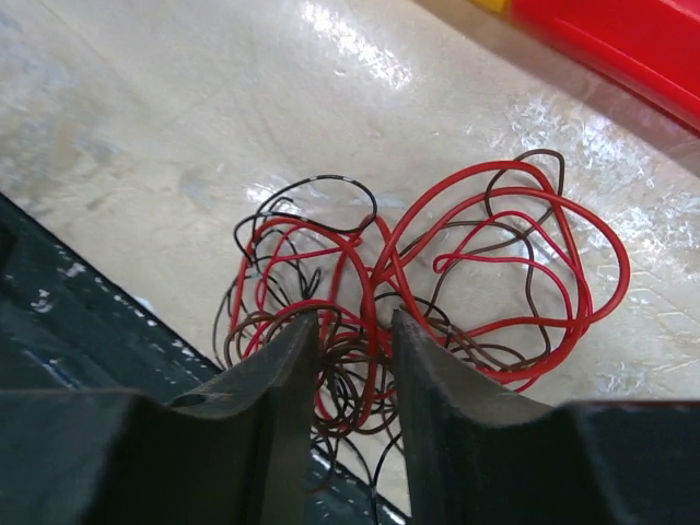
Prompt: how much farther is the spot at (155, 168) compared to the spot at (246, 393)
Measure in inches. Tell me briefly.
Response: Something like 5.4 inches.

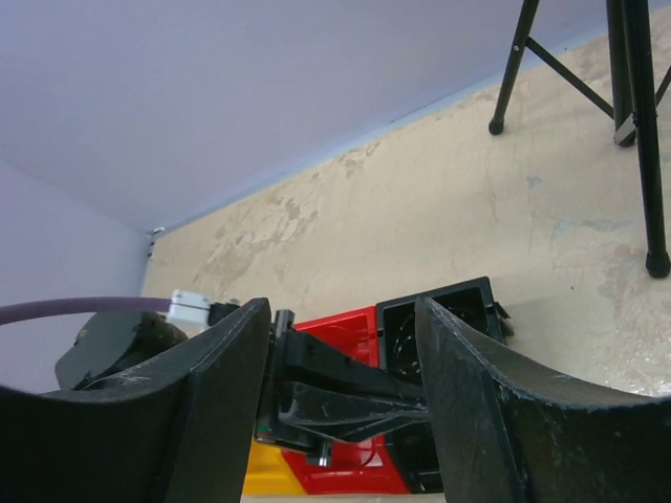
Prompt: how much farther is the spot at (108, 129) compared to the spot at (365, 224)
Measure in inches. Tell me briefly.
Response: Something like 3.9 inches.

